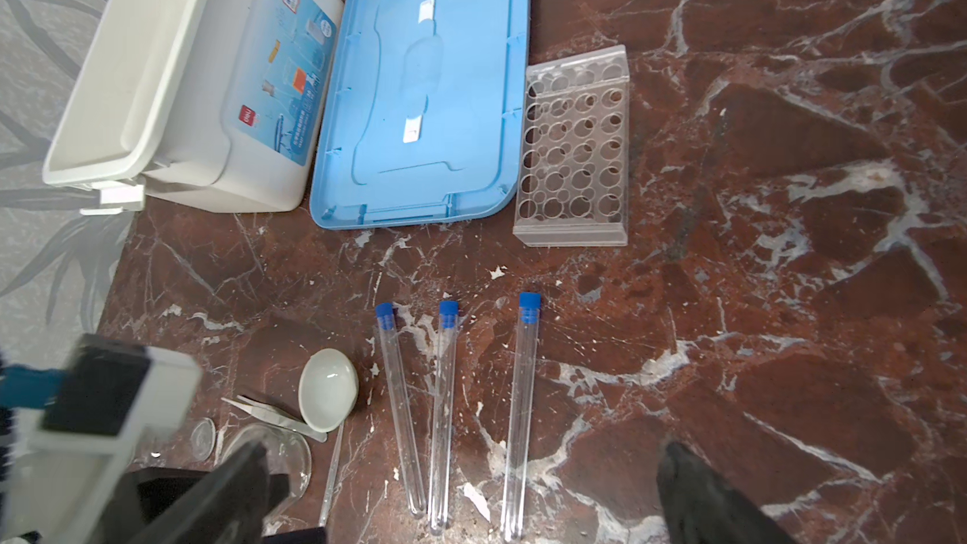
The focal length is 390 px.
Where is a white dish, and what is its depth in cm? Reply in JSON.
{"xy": [328, 381], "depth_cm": 36.0}
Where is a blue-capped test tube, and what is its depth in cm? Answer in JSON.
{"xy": [531, 299], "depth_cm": 29.3}
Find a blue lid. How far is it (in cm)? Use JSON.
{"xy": [420, 143], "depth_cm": 39.5}
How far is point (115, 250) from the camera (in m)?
0.71
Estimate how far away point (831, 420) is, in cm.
20.9
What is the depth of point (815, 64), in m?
0.25
